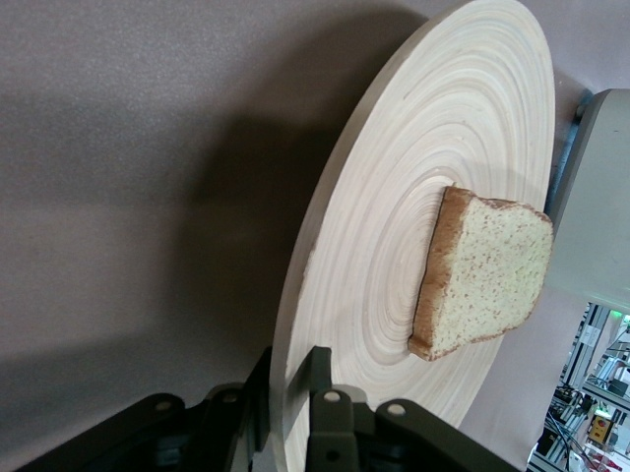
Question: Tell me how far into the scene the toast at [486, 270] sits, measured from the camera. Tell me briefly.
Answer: The distance from the camera to the toast at [486, 270] is 25.4 centimetres.

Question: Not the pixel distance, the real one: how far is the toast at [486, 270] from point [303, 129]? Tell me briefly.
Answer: The Euclidean distance from the toast at [486, 270] to point [303, 129] measures 16.2 centimetres.

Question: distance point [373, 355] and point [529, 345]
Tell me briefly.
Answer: The vector from point [373, 355] to point [529, 345] has a length of 53.1 centimetres.

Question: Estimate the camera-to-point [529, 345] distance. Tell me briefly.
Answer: Seen from the camera, point [529, 345] lies at a depth of 63.1 centimetres.

